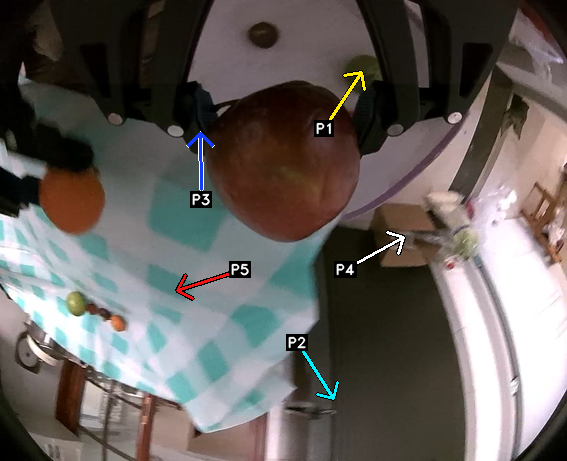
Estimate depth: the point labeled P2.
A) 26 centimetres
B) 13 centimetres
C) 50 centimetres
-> C)
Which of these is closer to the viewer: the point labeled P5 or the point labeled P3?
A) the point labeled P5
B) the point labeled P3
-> B)
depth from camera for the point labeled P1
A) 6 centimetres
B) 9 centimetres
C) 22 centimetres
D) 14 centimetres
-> C)
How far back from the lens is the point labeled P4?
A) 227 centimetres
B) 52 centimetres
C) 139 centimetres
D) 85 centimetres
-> D)
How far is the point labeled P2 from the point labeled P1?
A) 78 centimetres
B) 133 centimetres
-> A)
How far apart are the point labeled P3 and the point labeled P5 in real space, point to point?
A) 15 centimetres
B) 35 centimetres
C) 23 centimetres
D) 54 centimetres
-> C)
